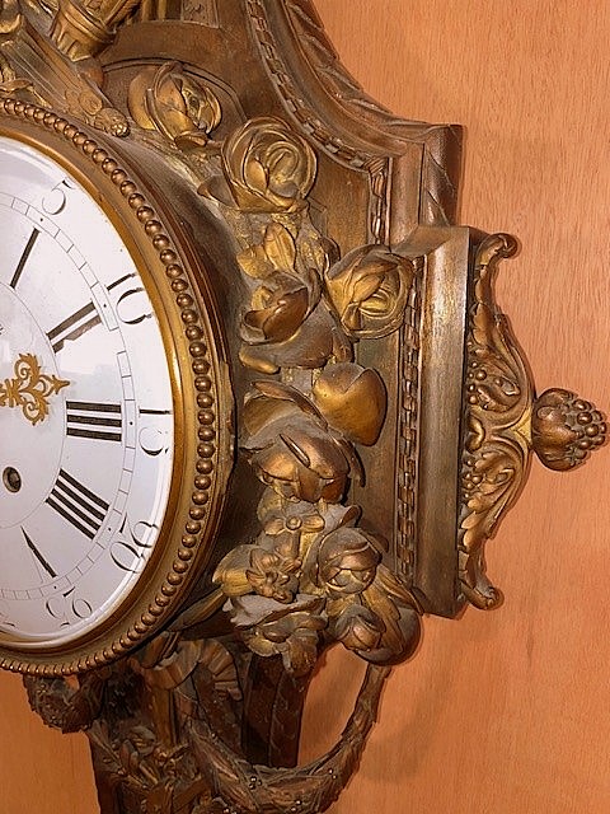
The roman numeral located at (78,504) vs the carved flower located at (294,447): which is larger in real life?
The carved flower.

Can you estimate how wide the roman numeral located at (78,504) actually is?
1.6 cm.

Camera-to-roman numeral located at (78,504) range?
75.6 cm.

